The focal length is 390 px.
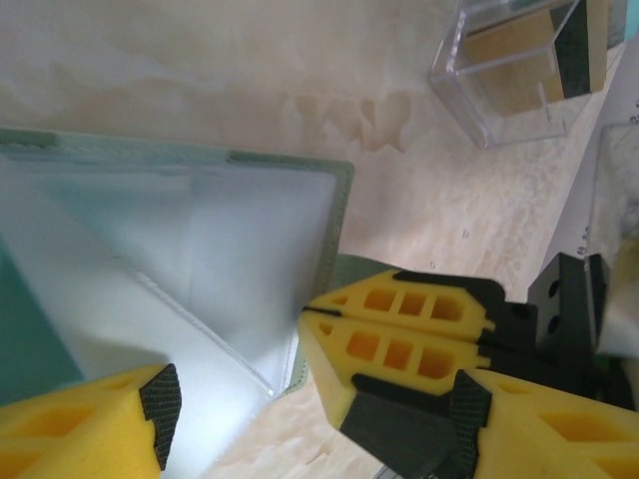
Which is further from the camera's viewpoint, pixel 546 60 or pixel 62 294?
pixel 546 60

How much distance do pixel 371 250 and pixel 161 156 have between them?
12.5 centimetres

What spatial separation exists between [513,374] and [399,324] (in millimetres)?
36

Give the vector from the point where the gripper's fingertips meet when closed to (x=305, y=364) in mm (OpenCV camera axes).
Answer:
(-5, 23, 92)

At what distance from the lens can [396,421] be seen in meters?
0.115

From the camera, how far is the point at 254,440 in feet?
0.575

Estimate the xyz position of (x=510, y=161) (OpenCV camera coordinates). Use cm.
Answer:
(16.6, -6.9, 32.7)

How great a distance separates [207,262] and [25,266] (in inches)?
1.83

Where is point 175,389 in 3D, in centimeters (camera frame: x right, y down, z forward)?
(-3.3, 3.5, 9.3)

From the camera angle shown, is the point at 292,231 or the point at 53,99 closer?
the point at 53,99

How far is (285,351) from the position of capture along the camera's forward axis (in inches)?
6.41

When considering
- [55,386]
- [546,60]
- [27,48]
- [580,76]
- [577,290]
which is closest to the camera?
[27,48]

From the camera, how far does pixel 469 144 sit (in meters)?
0.248

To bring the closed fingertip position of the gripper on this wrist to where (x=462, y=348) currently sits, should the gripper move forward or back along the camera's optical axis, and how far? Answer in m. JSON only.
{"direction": "forward", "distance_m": 0.024}

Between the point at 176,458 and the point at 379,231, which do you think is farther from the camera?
the point at 379,231

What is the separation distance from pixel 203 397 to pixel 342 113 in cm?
11.4

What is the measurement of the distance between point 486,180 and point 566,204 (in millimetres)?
454

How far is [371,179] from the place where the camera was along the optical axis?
0.581 feet

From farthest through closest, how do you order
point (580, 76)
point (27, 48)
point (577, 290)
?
point (580, 76)
point (577, 290)
point (27, 48)

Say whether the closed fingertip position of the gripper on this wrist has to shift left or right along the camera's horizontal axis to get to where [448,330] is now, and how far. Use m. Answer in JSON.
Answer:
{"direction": "right", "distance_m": 0.042}

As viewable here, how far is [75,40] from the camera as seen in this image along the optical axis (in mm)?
78

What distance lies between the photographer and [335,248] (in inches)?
6.66

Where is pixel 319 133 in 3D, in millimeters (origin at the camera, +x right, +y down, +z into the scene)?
(2, -39, 141)

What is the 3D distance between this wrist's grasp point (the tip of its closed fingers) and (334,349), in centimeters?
3.5

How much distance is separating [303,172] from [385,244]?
85mm

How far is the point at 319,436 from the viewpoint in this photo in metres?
0.225

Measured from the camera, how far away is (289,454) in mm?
204
